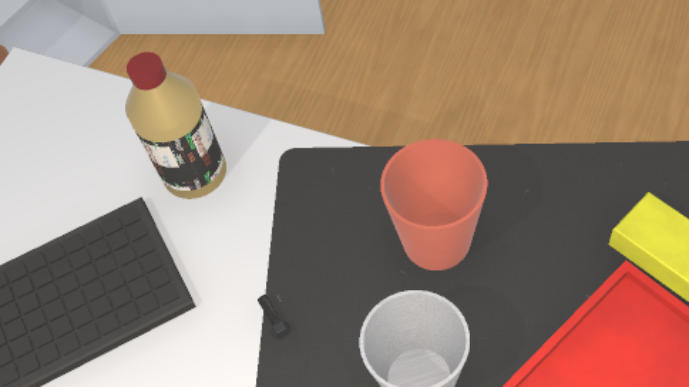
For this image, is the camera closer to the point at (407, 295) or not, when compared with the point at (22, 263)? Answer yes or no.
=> Yes.
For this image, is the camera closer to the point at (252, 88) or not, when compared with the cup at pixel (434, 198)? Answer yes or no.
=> No.
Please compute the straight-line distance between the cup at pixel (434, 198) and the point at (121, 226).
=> 11.6 inches.
